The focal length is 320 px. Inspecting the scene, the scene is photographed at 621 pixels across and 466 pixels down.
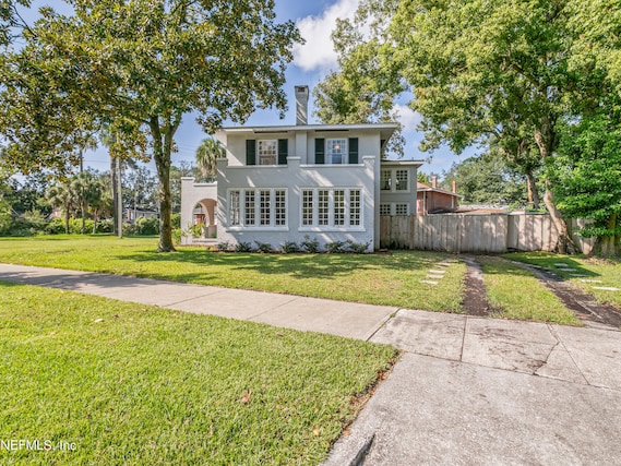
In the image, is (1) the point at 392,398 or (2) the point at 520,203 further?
(2) the point at 520,203

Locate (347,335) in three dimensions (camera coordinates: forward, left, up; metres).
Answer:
(4.27, -0.49, -1.37)

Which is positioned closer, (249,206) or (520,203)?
(249,206)

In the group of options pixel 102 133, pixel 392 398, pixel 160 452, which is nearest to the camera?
pixel 160 452

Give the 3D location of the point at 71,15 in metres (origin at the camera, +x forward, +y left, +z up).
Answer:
(10.84, 8.26, 7.50)

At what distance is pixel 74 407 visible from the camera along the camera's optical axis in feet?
7.94

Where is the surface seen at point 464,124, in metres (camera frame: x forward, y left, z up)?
(16.10, -7.71, 5.43)

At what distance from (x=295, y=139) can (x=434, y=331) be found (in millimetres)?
13275

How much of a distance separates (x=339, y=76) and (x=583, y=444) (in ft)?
76.9

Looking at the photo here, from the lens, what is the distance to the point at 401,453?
2152 millimetres

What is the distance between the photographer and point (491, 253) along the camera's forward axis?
52.2 feet

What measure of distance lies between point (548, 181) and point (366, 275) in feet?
33.8

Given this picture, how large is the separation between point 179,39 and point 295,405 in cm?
1124

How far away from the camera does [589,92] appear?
476 inches

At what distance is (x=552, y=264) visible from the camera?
11.6 m

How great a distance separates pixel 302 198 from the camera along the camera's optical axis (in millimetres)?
15362

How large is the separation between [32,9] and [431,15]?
15.1m

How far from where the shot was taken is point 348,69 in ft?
64.6

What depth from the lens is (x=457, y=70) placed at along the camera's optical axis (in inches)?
549

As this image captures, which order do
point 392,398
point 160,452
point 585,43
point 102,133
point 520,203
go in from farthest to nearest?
point 520,203, point 102,133, point 585,43, point 392,398, point 160,452

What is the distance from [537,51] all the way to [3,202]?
41.2 metres

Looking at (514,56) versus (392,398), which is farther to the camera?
(514,56)

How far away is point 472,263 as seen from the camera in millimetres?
11977
